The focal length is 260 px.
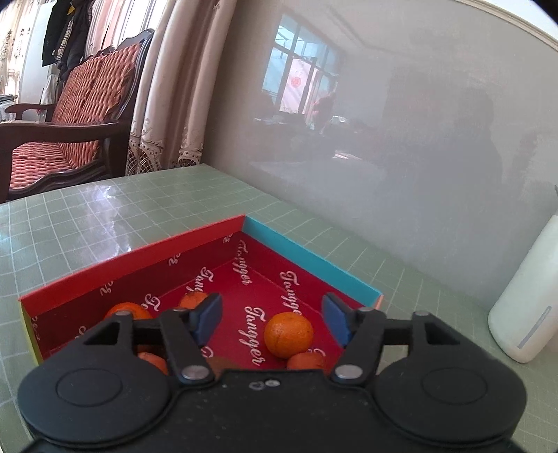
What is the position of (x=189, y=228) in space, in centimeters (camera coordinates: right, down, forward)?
(-11.5, -1.1, 34.2)

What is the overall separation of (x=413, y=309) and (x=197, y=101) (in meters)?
0.62

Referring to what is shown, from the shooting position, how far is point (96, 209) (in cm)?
31.5

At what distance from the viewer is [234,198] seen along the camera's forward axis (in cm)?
47.0

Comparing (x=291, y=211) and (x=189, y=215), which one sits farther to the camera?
(x=291, y=211)

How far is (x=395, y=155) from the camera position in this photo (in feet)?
1.33

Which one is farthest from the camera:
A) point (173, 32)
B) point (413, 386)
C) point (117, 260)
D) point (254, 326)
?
point (173, 32)

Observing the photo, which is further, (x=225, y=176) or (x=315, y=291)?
(x=225, y=176)

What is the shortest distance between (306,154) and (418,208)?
245 millimetres

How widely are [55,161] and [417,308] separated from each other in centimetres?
135.5

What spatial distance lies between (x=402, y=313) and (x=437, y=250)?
0.18m

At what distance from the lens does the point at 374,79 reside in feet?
1.27

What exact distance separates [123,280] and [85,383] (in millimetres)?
155

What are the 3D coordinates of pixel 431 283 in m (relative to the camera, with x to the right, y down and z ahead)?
(0.268, 0.080, 0.375)

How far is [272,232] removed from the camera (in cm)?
27.1

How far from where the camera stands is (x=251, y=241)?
0.29 m

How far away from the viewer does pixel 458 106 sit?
0.31 m

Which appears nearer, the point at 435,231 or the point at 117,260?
the point at 117,260

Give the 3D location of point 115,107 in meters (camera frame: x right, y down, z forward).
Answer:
(-0.486, -0.398, 0.622)

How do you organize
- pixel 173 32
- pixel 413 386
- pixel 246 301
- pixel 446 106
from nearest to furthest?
pixel 413 386 < pixel 246 301 < pixel 446 106 < pixel 173 32

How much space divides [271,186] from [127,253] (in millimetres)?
429

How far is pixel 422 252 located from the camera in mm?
414

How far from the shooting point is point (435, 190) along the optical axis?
377 mm
